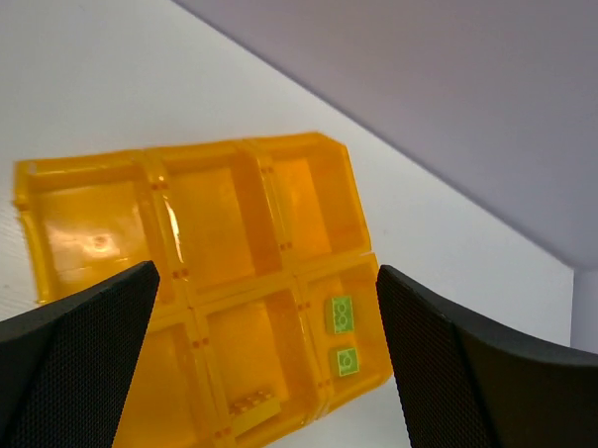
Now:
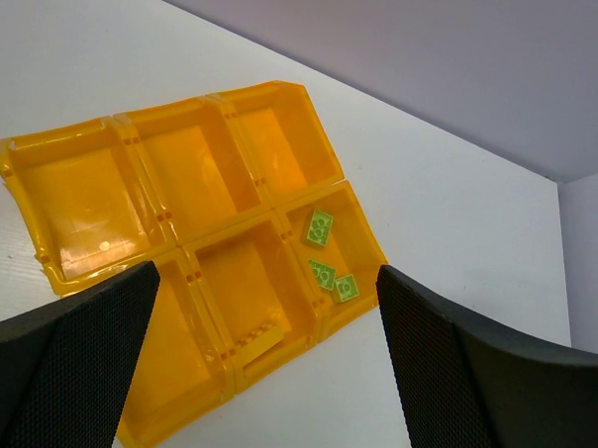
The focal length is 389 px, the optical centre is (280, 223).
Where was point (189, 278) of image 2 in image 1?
[196, 344]
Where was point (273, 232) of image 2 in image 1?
[290, 302]
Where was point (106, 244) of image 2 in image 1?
hidden
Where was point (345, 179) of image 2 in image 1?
[371, 251]
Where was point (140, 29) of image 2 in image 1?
[186, 56]
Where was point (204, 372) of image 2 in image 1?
[193, 436]
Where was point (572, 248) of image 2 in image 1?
[580, 341]
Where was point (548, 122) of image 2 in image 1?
[581, 215]
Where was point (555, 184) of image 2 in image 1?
[572, 272]
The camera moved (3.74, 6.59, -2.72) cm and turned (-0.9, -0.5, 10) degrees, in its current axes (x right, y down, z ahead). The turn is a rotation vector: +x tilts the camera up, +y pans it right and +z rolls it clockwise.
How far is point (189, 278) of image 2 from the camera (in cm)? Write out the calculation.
Match in image 1: (196, 344)
Lens distortion: small
Without the rotation = (196, 344) rotated by (0.9, 0.5, -10) degrees = (222, 350)
Shift in y = 350 - 278 = 72 px
Pixels from centre = 350 - 223 = 127 px
Depth = (focal length × move down - pixels from centre × move ahead) / shift = (389 × 6.59 - 127 × (-2.72)) / 72 = (2563.51 - (-345.44)) / 72 = 2908.95 / 72 = 40.4 cm
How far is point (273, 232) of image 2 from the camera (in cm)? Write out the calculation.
Match in image 1: (290, 302)
Lens distortion: small
Without the rotation = (290, 302) rotated by (0.9, 0.5, -10) degrees = (306, 292)
Shift in y = 292 - 232 = 60 px
Pixels from centre = 292 - 223 = 69 px
Depth = (focal length × move down - pixels from centre × move ahead) / shift = (389 × 6.59 - 69 × (-2.72)) / 60 = (2563.51 - (-187.68)) / 60 = 2751.19 / 60 = 45.9 cm
